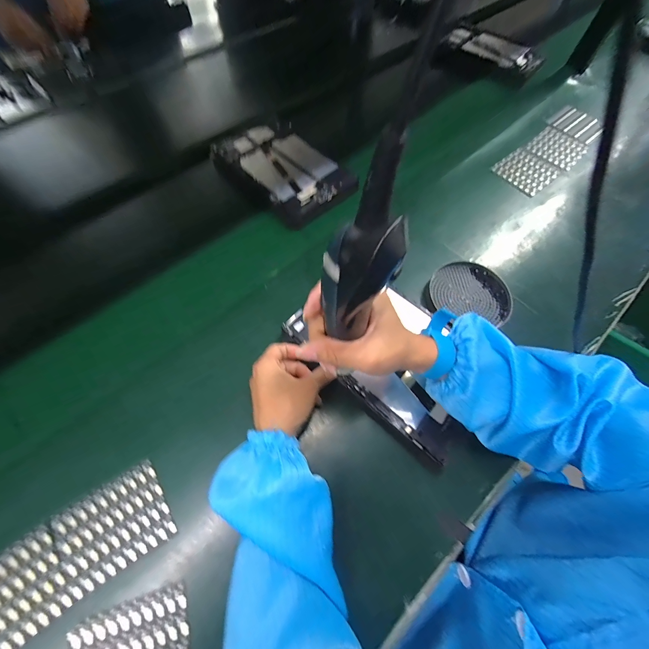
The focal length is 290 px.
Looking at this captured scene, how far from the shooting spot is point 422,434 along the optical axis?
318 millimetres

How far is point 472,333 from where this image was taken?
269 millimetres

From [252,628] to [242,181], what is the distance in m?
0.566

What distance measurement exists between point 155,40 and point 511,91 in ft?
3.437

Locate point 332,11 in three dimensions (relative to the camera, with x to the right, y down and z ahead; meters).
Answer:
(0.024, -0.966, 0.902)

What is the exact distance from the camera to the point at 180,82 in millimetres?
1019

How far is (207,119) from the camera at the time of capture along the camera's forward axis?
113.0cm

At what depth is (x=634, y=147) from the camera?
1.806 ft

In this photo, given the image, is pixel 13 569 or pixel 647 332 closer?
pixel 13 569

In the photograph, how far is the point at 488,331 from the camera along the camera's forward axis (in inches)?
11.83

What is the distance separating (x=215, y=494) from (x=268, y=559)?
6.5 centimetres

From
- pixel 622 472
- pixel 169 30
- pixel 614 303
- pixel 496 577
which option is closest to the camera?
pixel 622 472

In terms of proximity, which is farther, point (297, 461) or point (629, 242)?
point (629, 242)

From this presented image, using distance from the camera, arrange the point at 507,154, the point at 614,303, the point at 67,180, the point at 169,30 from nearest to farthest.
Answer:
the point at 614,303 → the point at 507,154 → the point at 169,30 → the point at 67,180

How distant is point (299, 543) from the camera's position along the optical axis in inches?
9.10

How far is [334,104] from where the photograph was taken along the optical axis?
1.103 metres

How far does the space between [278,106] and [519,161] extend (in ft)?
3.218

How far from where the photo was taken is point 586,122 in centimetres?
60.7

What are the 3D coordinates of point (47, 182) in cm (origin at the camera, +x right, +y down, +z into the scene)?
(-105.7, -54.3, 111.6)

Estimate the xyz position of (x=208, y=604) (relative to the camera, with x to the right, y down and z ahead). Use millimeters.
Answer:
(-109, 264, 275)

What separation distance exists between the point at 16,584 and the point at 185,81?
4.387 ft

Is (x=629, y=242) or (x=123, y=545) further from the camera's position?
(x=629, y=242)
